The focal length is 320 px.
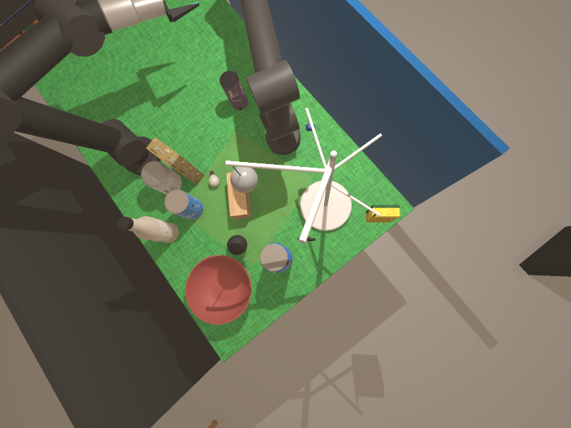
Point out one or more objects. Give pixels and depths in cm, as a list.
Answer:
- jar (275, 257): 77.4 cm
- ball (243, 180): 63.0 cm
- box (175, 160): 79.6 cm

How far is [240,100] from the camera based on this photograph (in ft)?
3.109

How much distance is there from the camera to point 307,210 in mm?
913

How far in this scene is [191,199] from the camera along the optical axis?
86.9 centimetres

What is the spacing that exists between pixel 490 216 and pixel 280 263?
4.102 feet

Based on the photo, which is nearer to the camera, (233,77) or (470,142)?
(470,142)

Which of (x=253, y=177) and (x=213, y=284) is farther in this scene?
(x=213, y=284)

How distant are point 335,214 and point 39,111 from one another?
28.14 inches

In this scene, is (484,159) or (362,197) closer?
(484,159)

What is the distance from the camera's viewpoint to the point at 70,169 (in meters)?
1.434

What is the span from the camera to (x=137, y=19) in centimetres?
69.9

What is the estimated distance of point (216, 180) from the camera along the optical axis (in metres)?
0.940

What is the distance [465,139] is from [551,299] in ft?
4.058

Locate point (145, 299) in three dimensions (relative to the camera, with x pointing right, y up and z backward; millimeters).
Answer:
(-540, -331, -1225)

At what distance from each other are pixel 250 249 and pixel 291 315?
736mm

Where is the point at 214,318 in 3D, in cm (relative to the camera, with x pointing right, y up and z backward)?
(-19.2, -28.3, -86.2)

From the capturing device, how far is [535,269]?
138.2cm

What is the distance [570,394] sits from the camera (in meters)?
1.372
